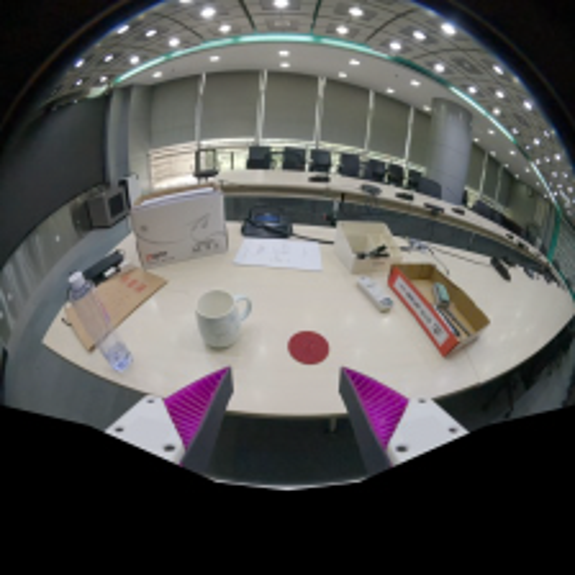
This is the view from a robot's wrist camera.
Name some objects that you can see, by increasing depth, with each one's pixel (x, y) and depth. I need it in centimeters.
1. white mug: [219, 324]; 40.1 cm
2. red round coaster: [306, 347]; 47.2 cm
3. beige open box: [422, 309]; 53.8 cm
4. brown paper envelope: [121, 293]; 54.5 cm
5. white power strip: [370, 288]; 62.1 cm
6. white cardboard box: [170, 227]; 62.2 cm
7. beige open box: [352, 237]; 76.5 cm
8. white paper sheet: [257, 252]; 78.4 cm
9. black desk phone: [265, 222]; 91.2 cm
10. black office chair: [424, 186]; 299.2 cm
11. black office chair: [293, 157]; 350.2 cm
12. black office chair: [257, 157]; 402.4 cm
13. black office chair: [206, 160]; 410.0 cm
14. black office chair: [319, 160]; 460.9 cm
15. black office chair: [347, 163]; 462.6 cm
16. black office chair: [373, 170]; 486.9 cm
17. black office chair: [396, 175]; 501.4 cm
18. black office chair: [411, 180]; 514.5 cm

